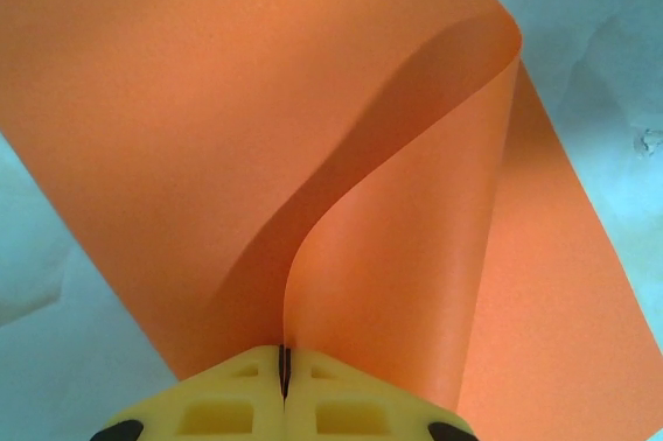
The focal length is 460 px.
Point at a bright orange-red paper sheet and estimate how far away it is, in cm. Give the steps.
Position in the image: (257, 111)
Edges: (122, 297), (512, 21)
Span in pixels = √((512 - 122)² + (297 - 21)²) = 478 px
Real span ≈ 10.1 cm
Distance = focal length × real span / span in pixels = 460 × 10.1 / 478 = 9.7 cm
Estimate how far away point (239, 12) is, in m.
0.088
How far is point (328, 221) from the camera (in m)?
0.094
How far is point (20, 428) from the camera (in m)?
0.086
